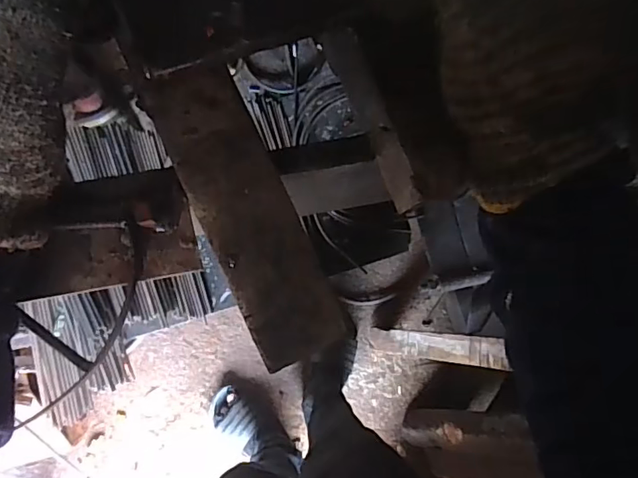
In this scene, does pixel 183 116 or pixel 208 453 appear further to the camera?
pixel 208 453

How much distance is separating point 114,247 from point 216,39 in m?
0.131

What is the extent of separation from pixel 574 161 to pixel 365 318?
105.3 cm

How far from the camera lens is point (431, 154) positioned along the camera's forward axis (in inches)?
11.17

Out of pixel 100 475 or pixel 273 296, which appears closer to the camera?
pixel 273 296

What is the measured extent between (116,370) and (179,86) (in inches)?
25.55

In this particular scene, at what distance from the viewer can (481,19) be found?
0.213 metres

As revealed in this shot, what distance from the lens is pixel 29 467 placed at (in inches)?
44.62

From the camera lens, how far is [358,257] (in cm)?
92.8

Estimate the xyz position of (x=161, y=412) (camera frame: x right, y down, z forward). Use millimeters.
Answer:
(-367, 403, 1198)

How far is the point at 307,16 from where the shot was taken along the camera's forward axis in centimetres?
29.1

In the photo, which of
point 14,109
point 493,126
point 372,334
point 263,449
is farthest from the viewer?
point 372,334

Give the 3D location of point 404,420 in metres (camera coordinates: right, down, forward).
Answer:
(0.204, 0.435, 1.251)

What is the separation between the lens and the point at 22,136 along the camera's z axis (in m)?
0.203

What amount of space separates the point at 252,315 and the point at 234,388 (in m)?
0.997

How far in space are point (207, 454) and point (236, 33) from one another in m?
1.110

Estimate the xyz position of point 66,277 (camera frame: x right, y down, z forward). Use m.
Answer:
(-0.143, 0.022, 0.291)

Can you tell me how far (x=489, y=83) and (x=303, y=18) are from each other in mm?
119

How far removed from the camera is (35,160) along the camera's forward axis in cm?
21.2

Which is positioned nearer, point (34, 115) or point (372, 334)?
point (34, 115)

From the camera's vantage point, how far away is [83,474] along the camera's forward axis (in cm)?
115.4

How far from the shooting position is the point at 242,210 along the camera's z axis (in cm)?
27.2

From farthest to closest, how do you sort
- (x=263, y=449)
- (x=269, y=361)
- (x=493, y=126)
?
(x=263, y=449), (x=269, y=361), (x=493, y=126)
